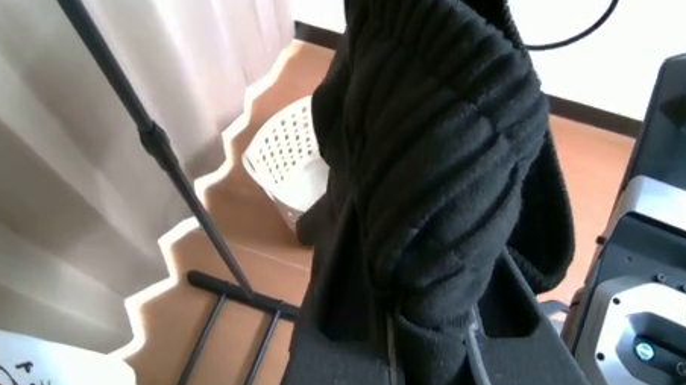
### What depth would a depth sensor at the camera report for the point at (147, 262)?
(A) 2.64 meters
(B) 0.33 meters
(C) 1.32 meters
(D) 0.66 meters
C

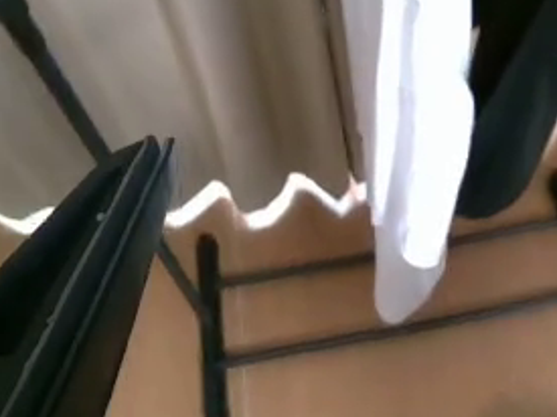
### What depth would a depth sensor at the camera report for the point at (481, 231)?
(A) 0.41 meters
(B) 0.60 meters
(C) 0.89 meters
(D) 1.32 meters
D

